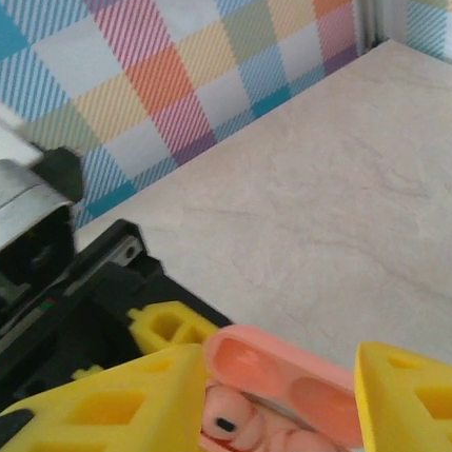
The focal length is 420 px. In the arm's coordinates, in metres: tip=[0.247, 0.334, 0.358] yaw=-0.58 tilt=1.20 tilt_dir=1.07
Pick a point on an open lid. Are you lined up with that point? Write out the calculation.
Open lid: at (293, 380)
Spot straight below the gripper: (311, 422)
Gap right in the image ≈ -0.005 m
Gap up in the image ≈ 0.011 m
Image right, in the arm's axes = (cos(yaw), sin(yaw)) = (cos(-0.58), sin(-0.58)) = (0.836, -0.548)
Image up, in the arm's axes = (-sin(yaw), cos(yaw)) = (0.548, 0.836)
Move = gap right × image right + gap up × image up = -0.005 × (0.836, -0.548) + 0.011 × (0.548, 0.836) = (0.002, 0.012) m
Target = tip + move = (0.247, 0.334) + (0.002, 0.012) = (0.249, 0.346) m
Length of the move = √(0.002² + 0.012²) = 0.012 m
Lined up (within 0.02 m)? 0.012 < 0.02, so yes
